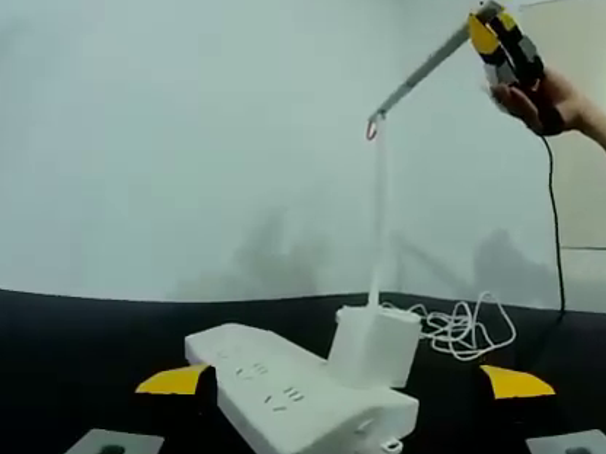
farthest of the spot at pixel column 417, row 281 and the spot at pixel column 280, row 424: the spot at pixel column 417, row 281
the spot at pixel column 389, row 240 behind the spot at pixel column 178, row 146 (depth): 402 millimetres
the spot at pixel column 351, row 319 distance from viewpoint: 196 millimetres
